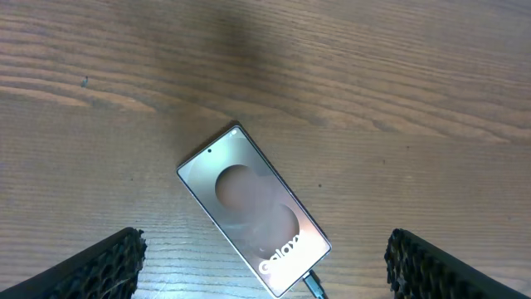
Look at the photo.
[request] how much left or right till im lined up with the phone at column 231, row 178
[reply] left 37 mm
[request] please estimate depth for the phone at column 231, row 178
[reply] about 272 mm
